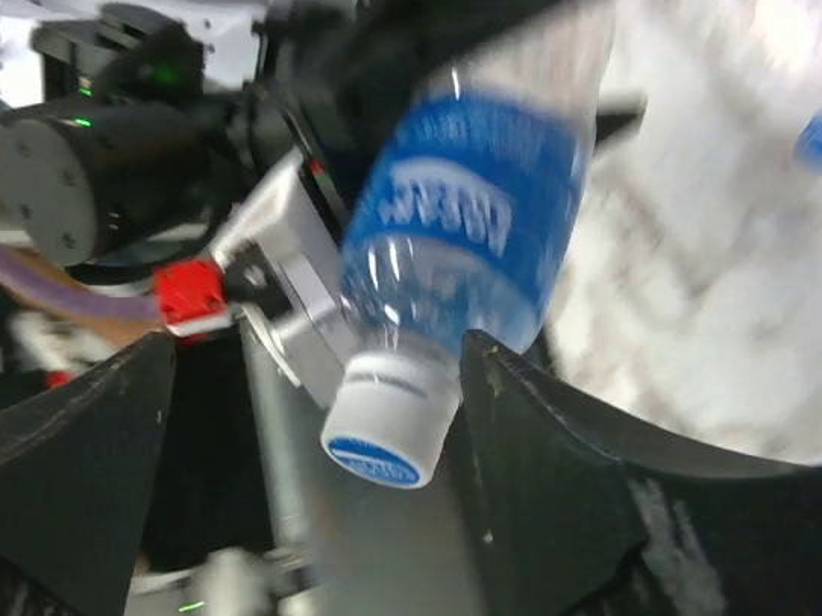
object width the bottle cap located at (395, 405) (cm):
3
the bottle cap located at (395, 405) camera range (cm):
14
